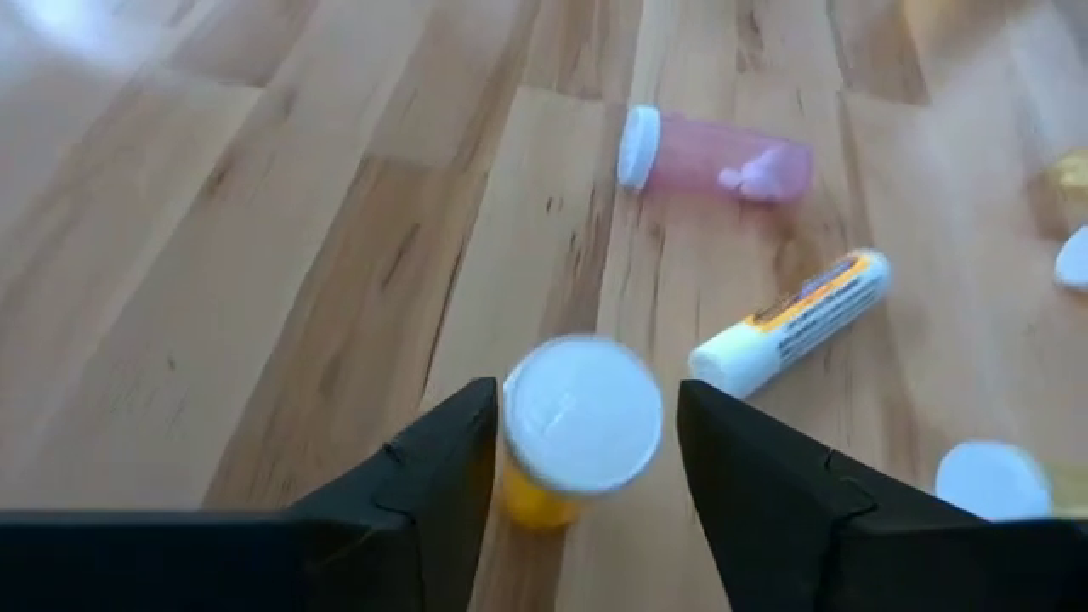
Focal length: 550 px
To reach the horizontal middle of the picture, the white tube-shaped bottle @ (742, 357) must slide left.
the white cap @ (583, 417) is the destination; in depth from the camera, the pink bottle @ (685, 155) goes closer
the white cap @ (583, 417) is the destination; in depth from the camera, the white tube-shaped bottle @ (742, 357) goes closer
The white tube-shaped bottle @ (742, 357) is the target; the vertical direction the pink bottle @ (685, 155) needs to travel in the image is down.
The vertical direction in the picture that takes the pink bottle @ (685, 155) to the white cap @ (583, 417) is down.
